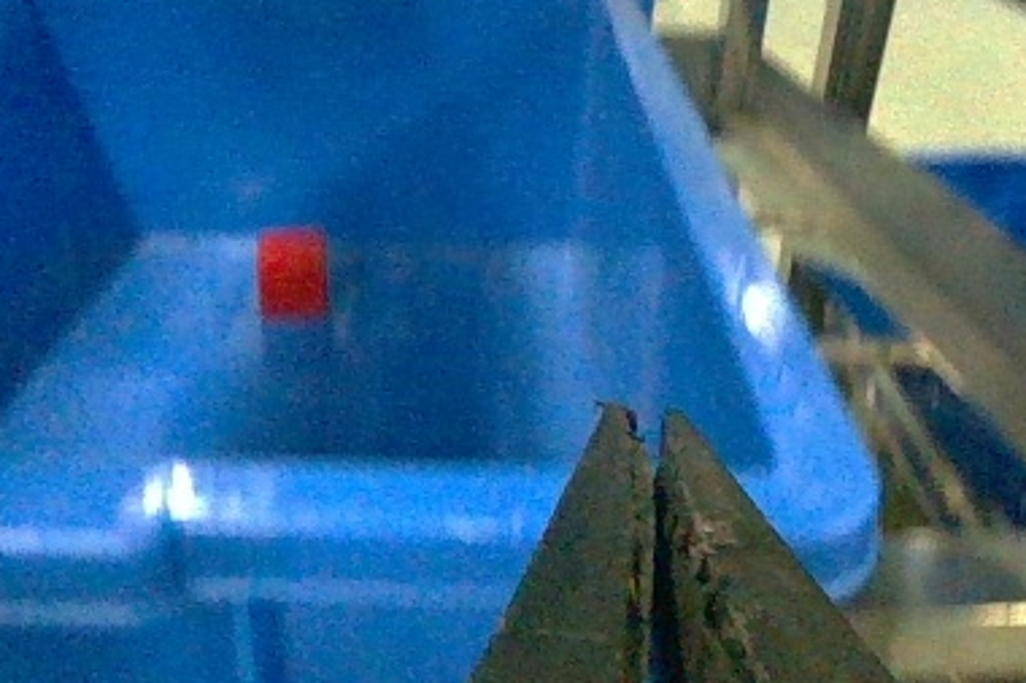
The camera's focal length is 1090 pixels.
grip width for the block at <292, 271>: 0.04m
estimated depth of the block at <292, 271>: 0.56m
